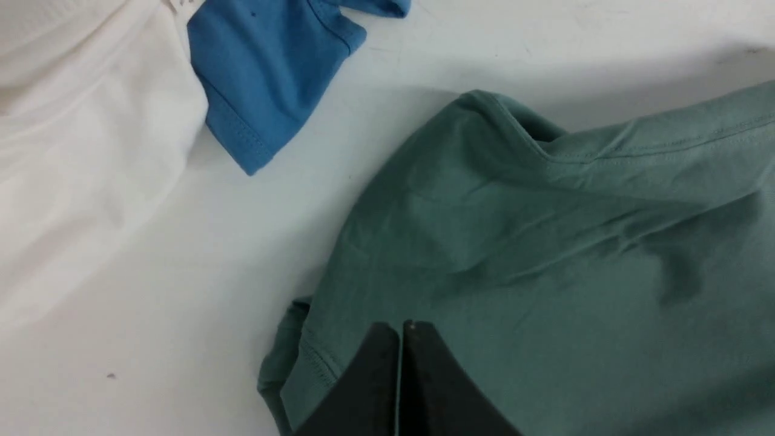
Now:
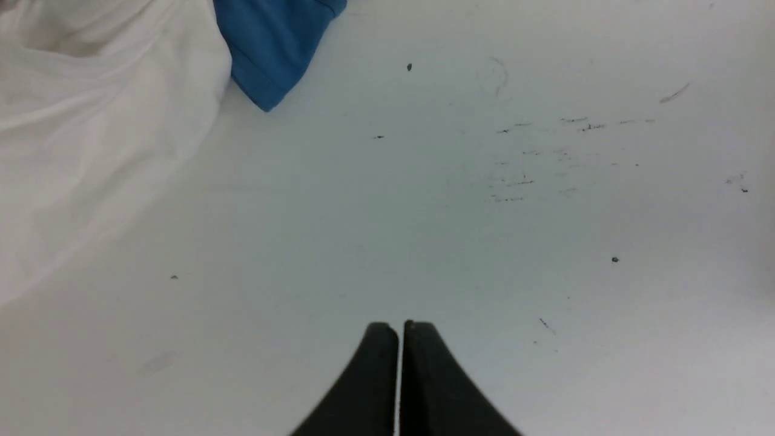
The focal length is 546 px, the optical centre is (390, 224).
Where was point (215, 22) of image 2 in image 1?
[189, 58]
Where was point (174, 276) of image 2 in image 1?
[111, 375]
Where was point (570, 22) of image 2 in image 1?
[636, 84]
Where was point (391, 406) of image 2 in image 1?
on the gripper
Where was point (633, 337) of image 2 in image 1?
out of view
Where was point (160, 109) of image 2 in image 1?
[105, 164]
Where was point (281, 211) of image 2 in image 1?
[258, 298]
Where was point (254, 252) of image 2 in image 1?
[219, 348]
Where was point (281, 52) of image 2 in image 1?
[275, 99]
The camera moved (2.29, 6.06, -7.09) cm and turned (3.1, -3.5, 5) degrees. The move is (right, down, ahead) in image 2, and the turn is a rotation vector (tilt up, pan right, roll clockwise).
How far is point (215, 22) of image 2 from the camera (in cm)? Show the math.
Match in image 1: (189, 58)
Lens distortion: small
Without the rotation = (189, 58) rotated by (-3.1, 3.5, -5) degrees = (217, 109)
Disparity in y = 109 − 22 = 87 px
Pixels from centre = 109 − 224 = -115 px
Depth = (focal length × move down − pixels from centre × move ahead) / disparity = (546 × 6.06 − (-115) × (-7.09)) / 87 = (3308.76 − 815.35) / 87 = 2493.41 / 87 = 28.7 cm
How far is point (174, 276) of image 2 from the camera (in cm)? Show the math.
Match in image 1: (111, 375)
Lens distortion: small
Without the rotation = (111, 375) rotated by (-3.1, 3.5, -5) degrees = (163, 425)
Disparity in y = 425 − 276 = 149 px
Pixels from centre = 425 − 224 = 201 px
Depth = (focal length × move down − pixels from centre × move ahead) / disparity = (546 × 6.06 − 201 × (-7.09)) / 149 = (3308.76 − (-1425.09)) / 149 = 4733.85 / 149 = 31.8 cm
